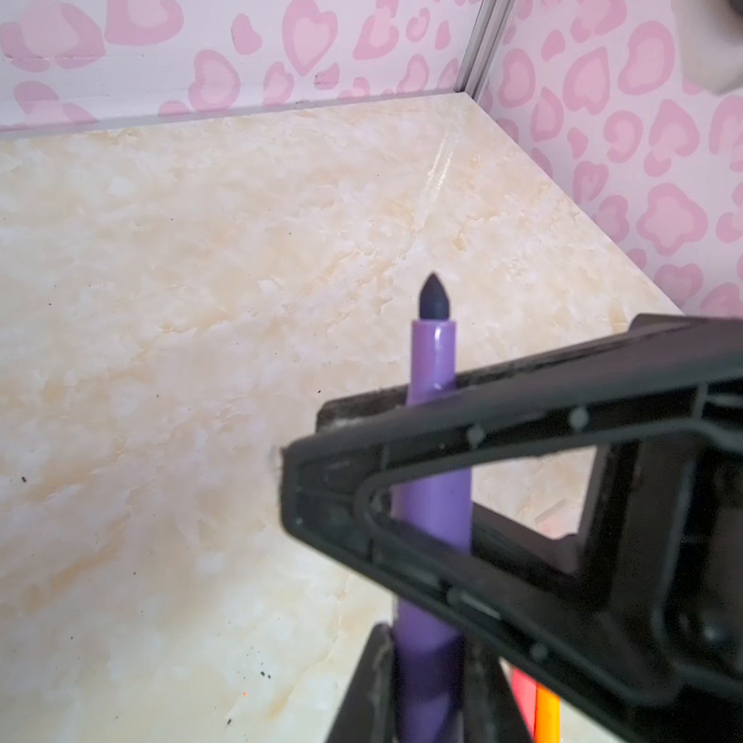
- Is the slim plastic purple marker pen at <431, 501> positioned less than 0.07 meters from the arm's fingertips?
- Yes.
